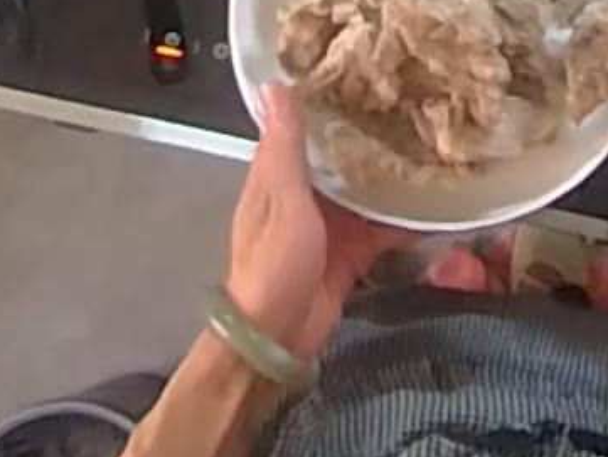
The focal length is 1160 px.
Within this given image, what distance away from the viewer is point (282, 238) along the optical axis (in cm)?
53.4

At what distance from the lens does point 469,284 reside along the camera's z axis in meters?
1.484

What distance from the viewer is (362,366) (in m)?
0.625

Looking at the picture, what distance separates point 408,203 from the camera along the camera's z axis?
546 mm

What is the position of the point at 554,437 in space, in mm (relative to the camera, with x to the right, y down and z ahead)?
(103, 86, 474)

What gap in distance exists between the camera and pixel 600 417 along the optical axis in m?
0.586

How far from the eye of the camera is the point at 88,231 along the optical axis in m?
1.623

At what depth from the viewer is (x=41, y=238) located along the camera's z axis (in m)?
1.644

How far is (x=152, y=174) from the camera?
160.5 cm

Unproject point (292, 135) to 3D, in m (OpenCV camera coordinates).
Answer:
(-0.004, -0.043, 0.538)

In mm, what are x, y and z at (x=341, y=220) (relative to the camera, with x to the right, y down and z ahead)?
(19, -5, 580)

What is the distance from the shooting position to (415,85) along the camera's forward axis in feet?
1.781
